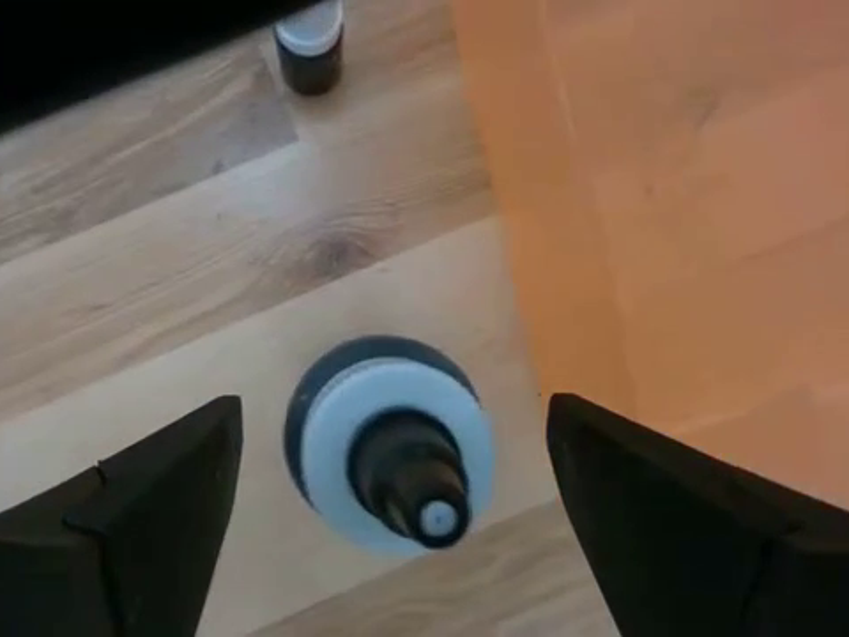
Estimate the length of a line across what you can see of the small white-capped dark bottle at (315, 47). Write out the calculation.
True size ≈ 1.7 cm
Edge pixels: (276, 47), (342, 47)
Apparent size = 342 − 276 = 66 px
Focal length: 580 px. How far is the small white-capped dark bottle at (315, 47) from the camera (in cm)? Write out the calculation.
Depth = focal length × true size ÷ apparent size = 580 × 1.7 ÷ 66 = 14.9 cm
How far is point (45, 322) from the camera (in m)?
0.173
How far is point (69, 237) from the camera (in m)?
0.173
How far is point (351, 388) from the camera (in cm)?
8.3
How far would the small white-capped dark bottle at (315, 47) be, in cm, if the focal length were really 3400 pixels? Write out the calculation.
Depth = focal length × true size ÷ apparent size = 3400 × 1.7 ÷ 66 = 87.6 cm
